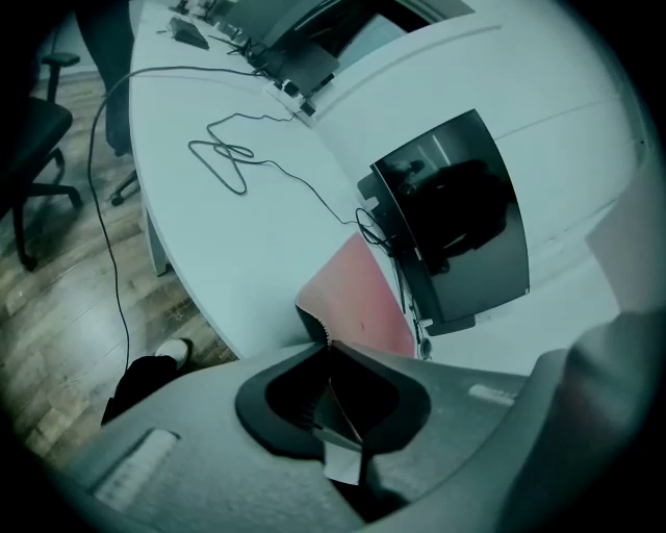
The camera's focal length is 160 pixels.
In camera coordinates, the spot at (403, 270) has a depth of 62 centimetres.
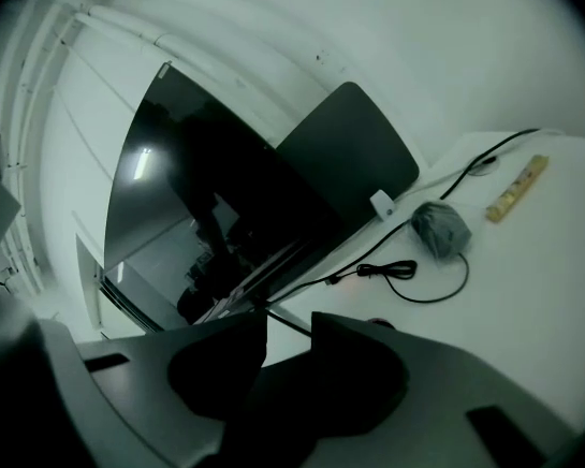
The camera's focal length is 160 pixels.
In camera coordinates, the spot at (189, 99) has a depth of 16 centimetres.
